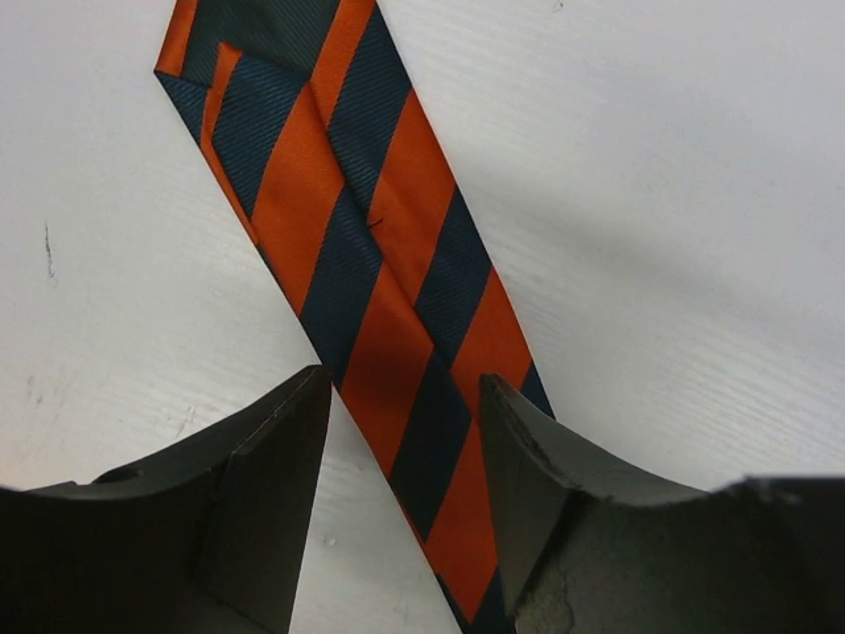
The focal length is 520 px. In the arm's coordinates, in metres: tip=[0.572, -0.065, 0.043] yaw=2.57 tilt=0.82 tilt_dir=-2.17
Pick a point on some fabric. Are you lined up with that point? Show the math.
Fabric: pixel (292, 93)
Where the gripper would land if it went straight down: (403, 371)
Error right in the picture ≈ -0.035 m
Error up in the picture ≈ 0.087 m
Picture right, in the arm's axes = (cos(yaw), sin(yaw)) = (cos(2.57), sin(2.57)) = (-0.841, 0.541)
Picture up, in the arm's axes = (-sin(yaw), cos(yaw)) = (-0.541, -0.841)
Move = error right · picture right + error up · picture up = -0.035 · (-0.841, 0.541) + 0.087 · (-0.541, -0.841) = (-0.018, -0.092) m
New position = tip + move = (0.572, -0.065) + (-0.018, -0.092) = (0.554, -0.157) m
Distance to move = √((-0.018)² + (-0.092)²) = 0.094 m
Lined up (within 0.02 m)? 0.094 ≥ 0.02, so no
